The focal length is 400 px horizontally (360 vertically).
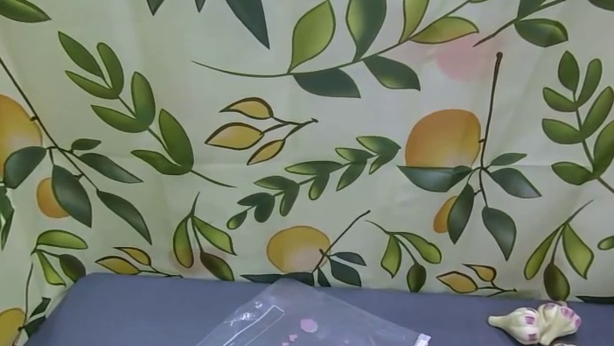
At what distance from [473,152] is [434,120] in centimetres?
8.4

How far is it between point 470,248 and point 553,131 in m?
0.240

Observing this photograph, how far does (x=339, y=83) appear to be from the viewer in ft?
1.724

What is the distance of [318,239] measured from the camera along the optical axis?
2.245ft

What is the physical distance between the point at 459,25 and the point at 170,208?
49.4cm

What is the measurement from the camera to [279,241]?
2.257 ft

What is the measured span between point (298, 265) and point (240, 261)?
0.104 meters

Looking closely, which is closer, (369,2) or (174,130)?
(369,2)

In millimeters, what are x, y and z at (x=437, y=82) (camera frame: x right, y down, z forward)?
(166, -125, 523)

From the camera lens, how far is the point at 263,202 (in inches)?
25.28

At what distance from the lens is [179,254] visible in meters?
0.700

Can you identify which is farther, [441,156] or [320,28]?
[441,156]

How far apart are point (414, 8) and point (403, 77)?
86 mm

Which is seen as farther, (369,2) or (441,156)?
(441,156)

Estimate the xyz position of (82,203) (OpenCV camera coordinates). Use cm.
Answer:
(-36.3, 5.6, 65.3)

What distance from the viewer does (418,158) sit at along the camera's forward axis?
0.577m

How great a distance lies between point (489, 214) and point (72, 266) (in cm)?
71.6

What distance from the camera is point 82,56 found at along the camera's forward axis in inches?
20.12

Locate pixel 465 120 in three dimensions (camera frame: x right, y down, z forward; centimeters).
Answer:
(20.5, -7.4, 53.0)

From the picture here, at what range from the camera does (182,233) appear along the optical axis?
0.673m

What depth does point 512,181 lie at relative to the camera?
0.615 meters
